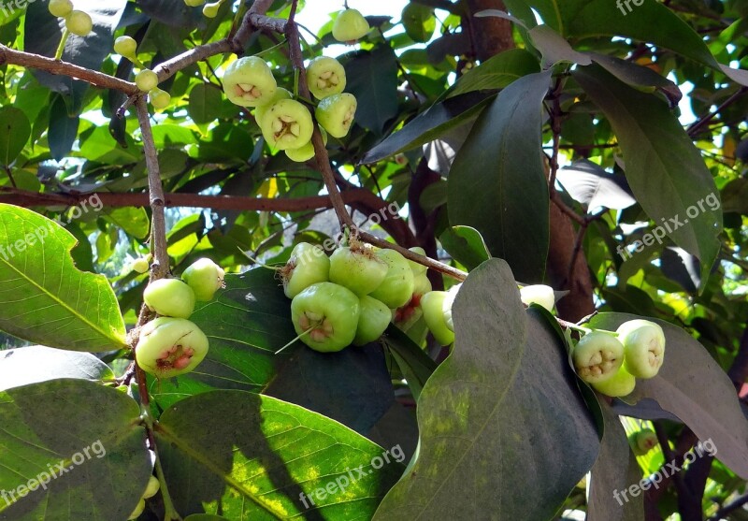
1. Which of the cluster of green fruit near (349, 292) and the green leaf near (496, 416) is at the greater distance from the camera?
The cluster of green fruit
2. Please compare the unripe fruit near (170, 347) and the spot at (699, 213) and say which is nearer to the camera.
The unripe fruit near (170, 347)
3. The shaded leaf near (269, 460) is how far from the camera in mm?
582 mm
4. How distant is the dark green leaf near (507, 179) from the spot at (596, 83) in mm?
138 mm
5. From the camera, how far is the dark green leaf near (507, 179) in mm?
762 mm
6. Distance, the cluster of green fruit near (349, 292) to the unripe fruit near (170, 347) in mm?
132 mm
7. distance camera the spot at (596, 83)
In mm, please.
840 mm
